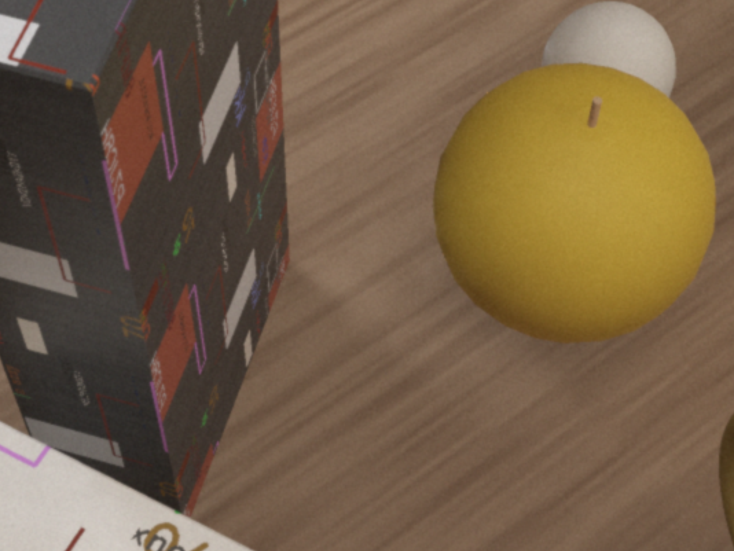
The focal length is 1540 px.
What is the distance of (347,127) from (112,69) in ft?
0.776

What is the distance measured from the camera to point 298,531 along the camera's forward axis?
1.413 ft

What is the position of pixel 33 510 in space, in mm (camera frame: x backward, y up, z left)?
(-356, -54, 77)

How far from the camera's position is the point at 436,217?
0.442 meters

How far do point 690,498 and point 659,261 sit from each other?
0.073m

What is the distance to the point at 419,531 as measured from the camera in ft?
1.415

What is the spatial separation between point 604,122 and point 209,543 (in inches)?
6.14

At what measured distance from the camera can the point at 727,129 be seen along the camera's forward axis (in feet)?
1.671

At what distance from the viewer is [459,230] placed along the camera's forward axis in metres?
0.426

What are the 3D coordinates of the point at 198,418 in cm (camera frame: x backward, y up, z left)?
(-41.0, -3.8, 4.5)

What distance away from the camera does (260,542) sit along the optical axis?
0.429 m

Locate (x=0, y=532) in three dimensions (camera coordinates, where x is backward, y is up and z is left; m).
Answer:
(-0.353, -0.059, 0.084)

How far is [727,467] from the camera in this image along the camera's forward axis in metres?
0.407

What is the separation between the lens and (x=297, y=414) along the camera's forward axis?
45.0cm

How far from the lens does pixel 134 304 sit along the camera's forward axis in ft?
1.070
